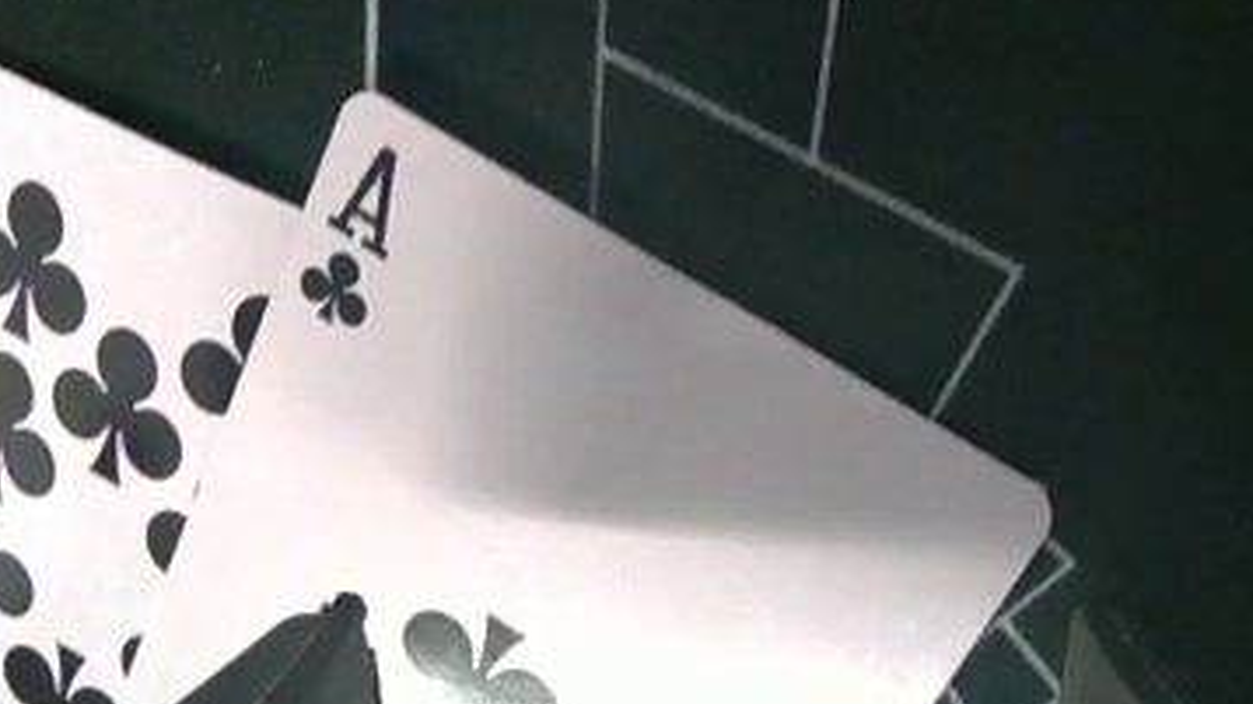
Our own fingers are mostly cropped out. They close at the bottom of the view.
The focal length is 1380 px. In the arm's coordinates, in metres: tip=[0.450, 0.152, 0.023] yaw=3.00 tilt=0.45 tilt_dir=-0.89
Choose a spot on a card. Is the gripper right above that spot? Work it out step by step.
Card: at (670, 569)
Spot straight below the gripper: (762, 623)
Error right in the picture ~ -0.007 m
Error up in the picture ~ 0.003 m
Picture right, in the arm's axes = (cos(yaw), sin(yaw)) = (cos(3.00), sin(3.00)) = (-0.990, 0.141)
Picture up, in the arm's axes = (-sin(yaw), cos(yaw)) = (-0.141, -0.990)
Move = error right * picture right + error up * picture up = -0.007 * (-0.990, 0.141) + 0.003 * (-0.141, -0.990) = (0.007, -0.004) m
Goal = tip + move = (0.450, 0.152) + (0.007, -0.004) = (0.457, 0.148) m
Length of the move = sqrt(0.007**2 + (-0.004)**2) = 0.008 m
Lined up (within 0.02 m)? 0.008 < 0.02, so yes
